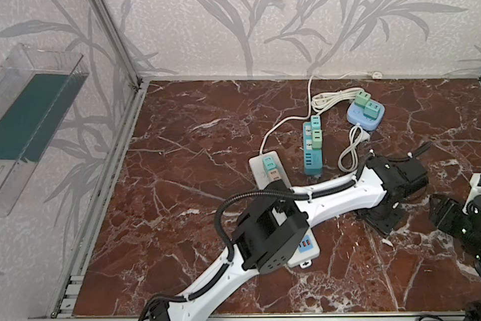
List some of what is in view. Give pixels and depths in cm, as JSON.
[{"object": "teal green usb adapter", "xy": [371, 109], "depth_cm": 107.5}, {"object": "white bundled strip cable", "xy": [320, 101], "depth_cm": 115.4}]
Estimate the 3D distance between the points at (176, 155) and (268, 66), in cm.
42.4
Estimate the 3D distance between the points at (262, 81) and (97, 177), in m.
0.57
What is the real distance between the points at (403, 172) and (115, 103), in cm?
92.5
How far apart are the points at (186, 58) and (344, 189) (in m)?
0.82
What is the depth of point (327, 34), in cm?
116.6
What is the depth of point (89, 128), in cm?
103.5
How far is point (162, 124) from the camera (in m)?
1.14
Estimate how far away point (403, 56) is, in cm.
124.1
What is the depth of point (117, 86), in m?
1.20
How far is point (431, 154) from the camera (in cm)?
106.8
